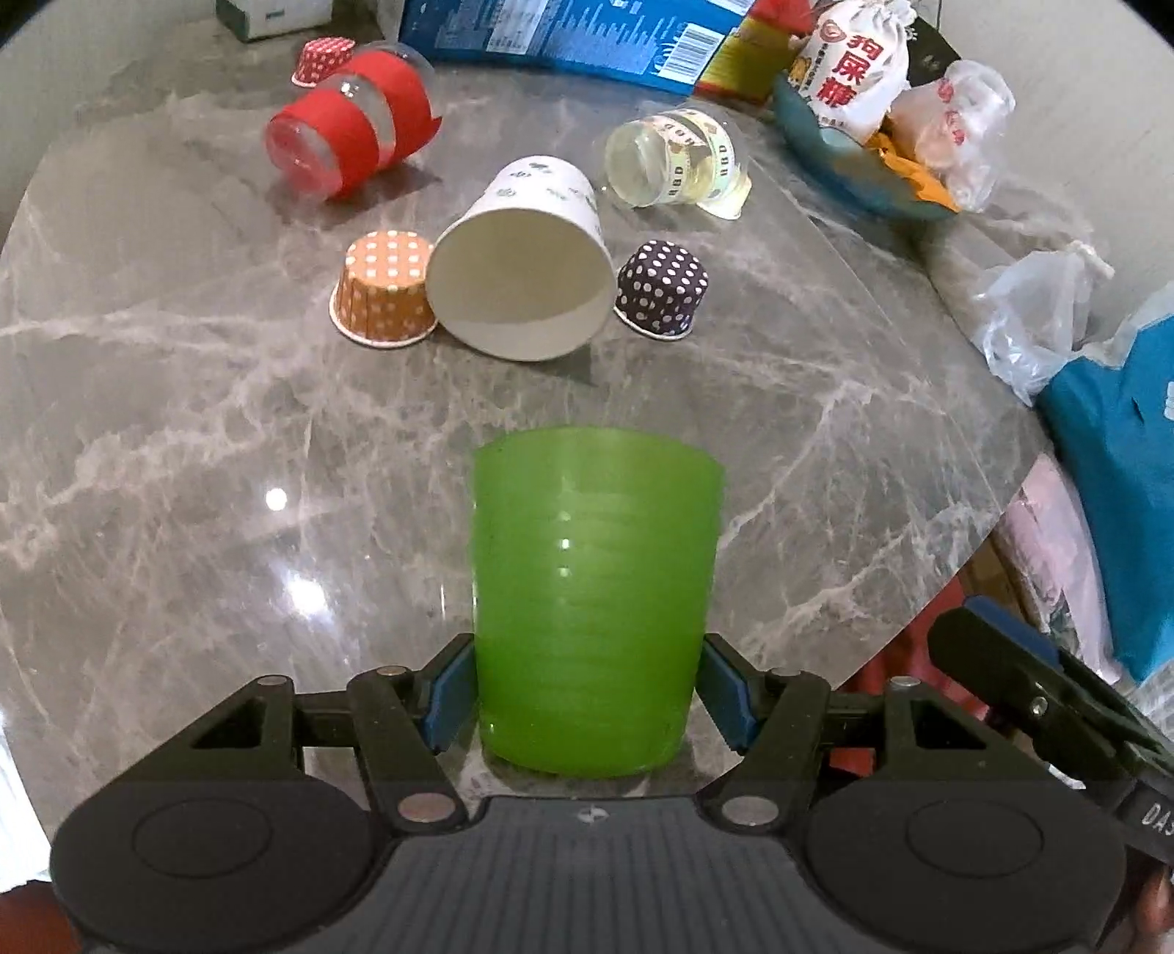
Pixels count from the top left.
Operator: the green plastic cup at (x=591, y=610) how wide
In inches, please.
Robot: 2.3 inches wide.
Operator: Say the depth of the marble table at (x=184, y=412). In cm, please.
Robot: 15.9 centimeters, roughly.
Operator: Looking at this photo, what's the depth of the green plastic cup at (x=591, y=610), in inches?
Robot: That's 4.7 inches.
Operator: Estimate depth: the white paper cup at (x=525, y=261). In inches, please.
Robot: The white paper cup at (x=525, y=261) sits about 7.0 inches away.
